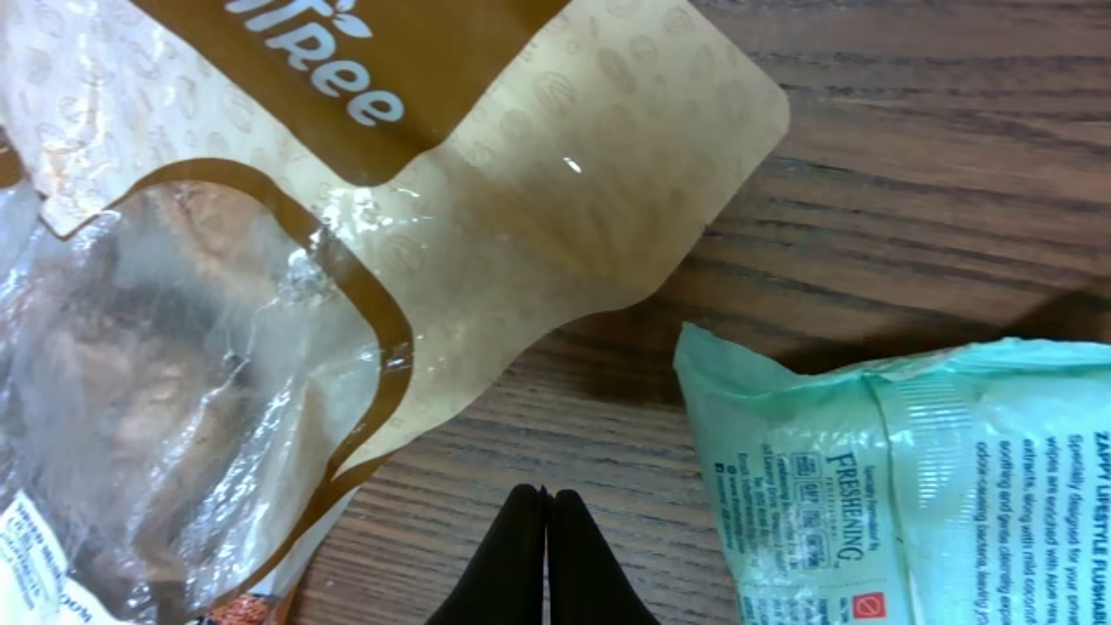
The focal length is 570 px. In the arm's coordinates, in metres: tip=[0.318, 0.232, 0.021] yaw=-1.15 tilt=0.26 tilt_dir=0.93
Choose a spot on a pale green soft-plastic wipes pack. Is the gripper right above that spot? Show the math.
Pale green soft-plastic wipes pack: pixel (908, 471)
Spot straight below the gripper: (568, 443)
Offset right in the image ~ 0.056 m
Offset up in the image ~ 0.011 m (measured parallel to the ground, though from here the point appears below the landing spot)
Image right, in the arm's axes = (cos(yaw), sin(yaw)) = (cos(-1.15), sin(-1.15)) = (0.408, -0.913)
Image up, in the arm's axes = (-sin(yaw), cos(yaw)) = (0.913, 0.408)
Move = offset right * image right + offset up * image up = 0.056 * (0.408, -0.913) + 0.011 * (0.913, 0.408) = (0.033, -0.047) m
New position = tip + move = (0.318, 0.232) + (0.033, -0.047) = (0.351, 0.185) m
Length of the move = sqrt(0.033**2 + (-0.047)**2) = 0.057 m
Lined up (within 0.02 m)? 0.057 >= 0.02, so no
